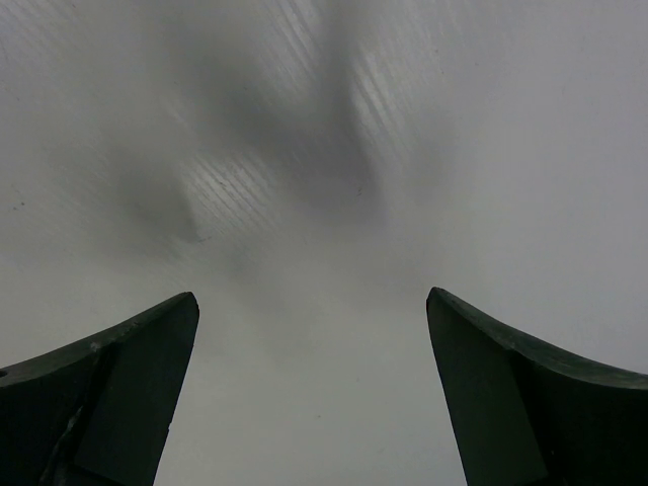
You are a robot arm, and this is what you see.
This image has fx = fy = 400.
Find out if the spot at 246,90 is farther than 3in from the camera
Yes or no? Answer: Yes
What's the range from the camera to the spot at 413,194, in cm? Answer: The spot at 413,194 sits about 17.1cm away.
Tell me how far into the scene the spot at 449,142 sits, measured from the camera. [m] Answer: I'd estimate 0.158m.
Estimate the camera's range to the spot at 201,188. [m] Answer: 0.149m.
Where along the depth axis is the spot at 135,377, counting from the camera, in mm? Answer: Somewhere near 100mm.
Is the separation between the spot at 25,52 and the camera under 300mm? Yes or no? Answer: Yes
